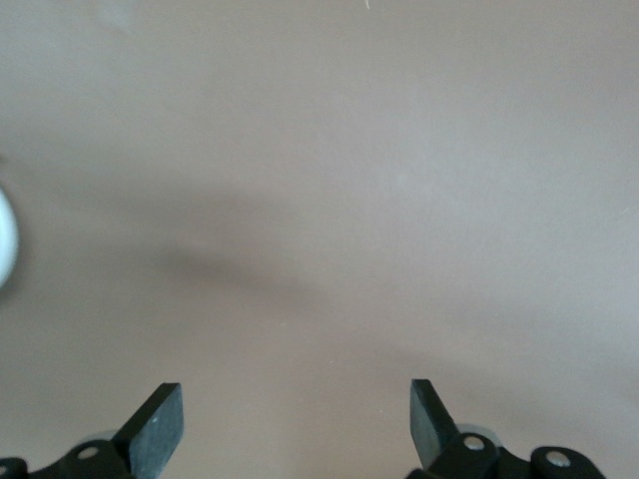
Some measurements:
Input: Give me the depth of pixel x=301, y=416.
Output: Pixel x=301, y=416 sits about 16.0 in away.
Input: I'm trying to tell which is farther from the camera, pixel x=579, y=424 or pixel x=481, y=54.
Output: Pixel x=579, y=424 is more distant.
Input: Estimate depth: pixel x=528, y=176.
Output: Depth: 14.8 in.
